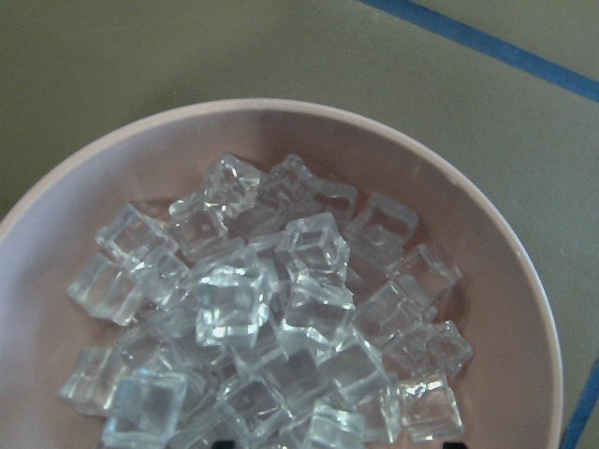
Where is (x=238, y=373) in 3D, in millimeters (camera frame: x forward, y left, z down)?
(174, 25, 61)

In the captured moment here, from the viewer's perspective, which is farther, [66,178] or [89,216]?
[89,216]

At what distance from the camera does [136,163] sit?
0.499 feet

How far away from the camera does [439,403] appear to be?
18.6cm

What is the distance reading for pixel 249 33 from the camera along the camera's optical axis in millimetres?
226

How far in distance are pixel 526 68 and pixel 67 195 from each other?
22.9 centimetres

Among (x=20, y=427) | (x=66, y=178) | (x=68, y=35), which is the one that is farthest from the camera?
(x=68, y=35)

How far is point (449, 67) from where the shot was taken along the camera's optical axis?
0.230 metres

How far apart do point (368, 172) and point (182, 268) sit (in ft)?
0.280

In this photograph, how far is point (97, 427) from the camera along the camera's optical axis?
191 mm

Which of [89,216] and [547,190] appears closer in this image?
[89,216]

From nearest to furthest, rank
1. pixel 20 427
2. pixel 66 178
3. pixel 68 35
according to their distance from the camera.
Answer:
pixel 66 178 < pixel 20 427 < pixel 68 35

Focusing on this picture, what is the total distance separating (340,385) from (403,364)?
0.030m

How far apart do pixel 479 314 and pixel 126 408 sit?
0.137m

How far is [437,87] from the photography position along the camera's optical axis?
0.756 ft

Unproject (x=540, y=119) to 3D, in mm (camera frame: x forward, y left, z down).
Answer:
(233, -129, -56)

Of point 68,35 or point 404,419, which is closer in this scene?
point 404,419

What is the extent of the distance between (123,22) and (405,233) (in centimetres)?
17.9

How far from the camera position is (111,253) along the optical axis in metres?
0.180

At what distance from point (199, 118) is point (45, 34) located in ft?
0.492

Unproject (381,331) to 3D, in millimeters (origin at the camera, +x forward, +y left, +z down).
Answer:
(183, -34, 46)

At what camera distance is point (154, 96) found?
0.227m

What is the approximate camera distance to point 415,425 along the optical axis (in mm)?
186
